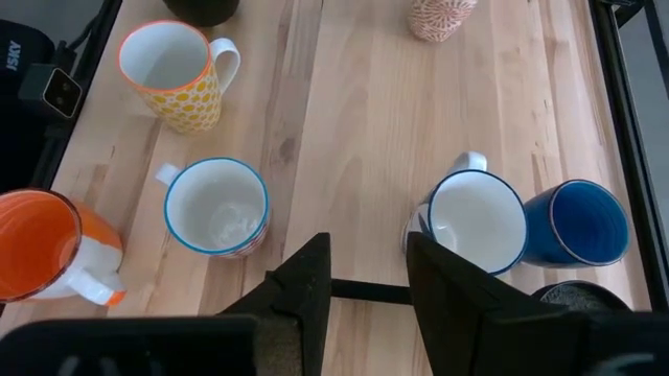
Compute the x-y correction (tool frame, no approach) needed to point the gripper at the orange-rimmed mug at [40, 252].
Left by 291 millimeters, then down by 111 millimeters.

Range to the orange-rimmed mug at [40, 252]?
~315 millimeters.

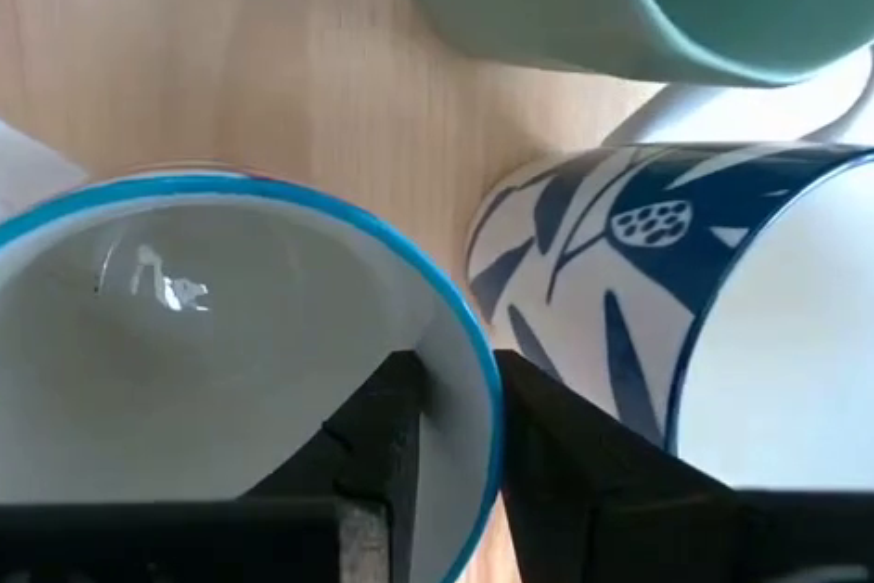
Compute the x-y correction (tool frame, no approach) needed to point the gripper at the blue-patterned white mug at [735, 283].
Right by 46 millimeters, then up by 19 millimeters.

Range to the blue-patterned white mug at [735, 283]?
~100 millimeters.

